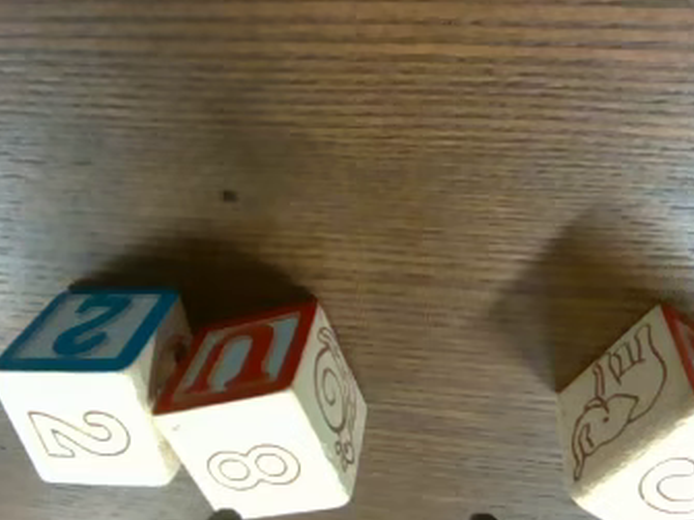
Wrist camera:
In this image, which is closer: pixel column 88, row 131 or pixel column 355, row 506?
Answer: pixel column 88, row 131
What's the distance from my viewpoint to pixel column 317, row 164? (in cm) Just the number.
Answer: 13.1
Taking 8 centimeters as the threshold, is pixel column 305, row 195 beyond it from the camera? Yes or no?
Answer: yes
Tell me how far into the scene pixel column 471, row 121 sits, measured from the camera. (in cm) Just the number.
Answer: 12.2
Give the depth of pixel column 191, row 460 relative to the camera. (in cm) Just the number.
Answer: 12.8
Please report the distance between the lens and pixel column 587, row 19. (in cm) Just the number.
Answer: 11.1
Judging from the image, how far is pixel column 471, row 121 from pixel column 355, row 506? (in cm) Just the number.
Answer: 10.8
